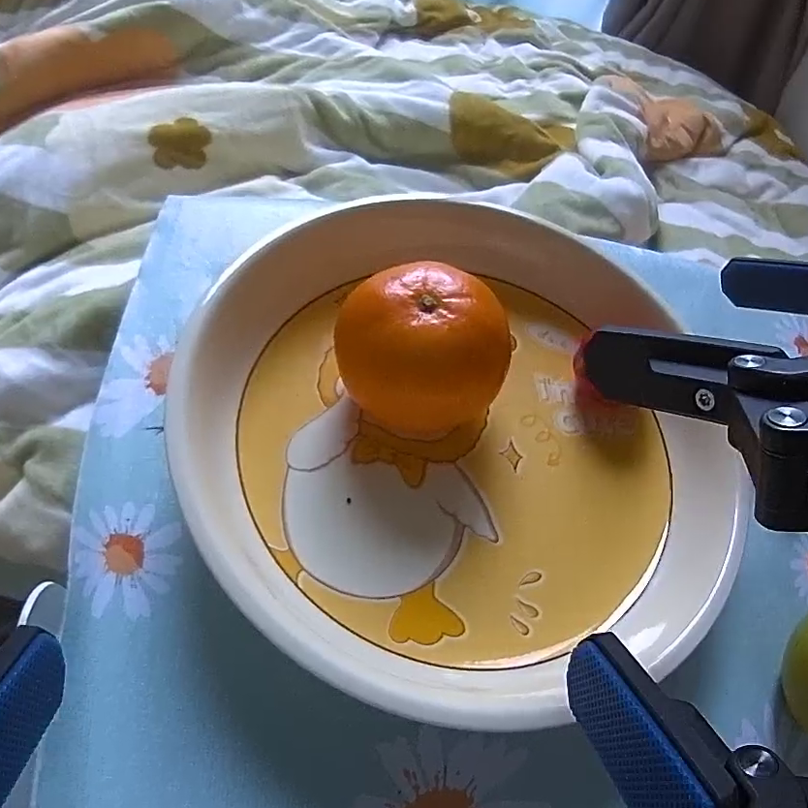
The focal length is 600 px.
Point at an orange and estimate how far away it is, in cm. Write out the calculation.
Pixel: (421, 334)
Endpoints: (338, 370), (508, 330)
Size in pixels = √((508 − 338)² + (370 − 330)²) = 175 px
Actual size ≈ 5.5 cm
Distance from the camera = focal length × actual size ÷ size in pixels = 600 × 5.5 ÷ 175 = 18.9 cm
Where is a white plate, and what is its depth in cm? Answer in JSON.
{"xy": [347, 242], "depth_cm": 22.6}
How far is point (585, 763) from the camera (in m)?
0.161
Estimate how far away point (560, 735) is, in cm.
16.6
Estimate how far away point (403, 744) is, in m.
0.164
